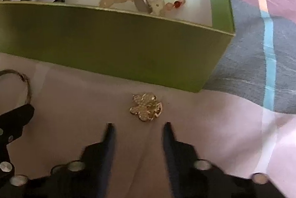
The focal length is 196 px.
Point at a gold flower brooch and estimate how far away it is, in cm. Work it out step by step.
Position in the image: (146, 107)
Edge pixels: (130, 107), (162, 107)
Apparent size = 162 - 130 = 32 px
Physical size: about 2.5 cm
Distance from the camera = focal length * physical size / apparent size = 196 * 2.5 / 32 = 15.3 cm
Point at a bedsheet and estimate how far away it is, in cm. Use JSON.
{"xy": [285, 50], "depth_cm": 18.9}
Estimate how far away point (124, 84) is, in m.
0.160
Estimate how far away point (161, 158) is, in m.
0.133
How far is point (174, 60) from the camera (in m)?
0.128
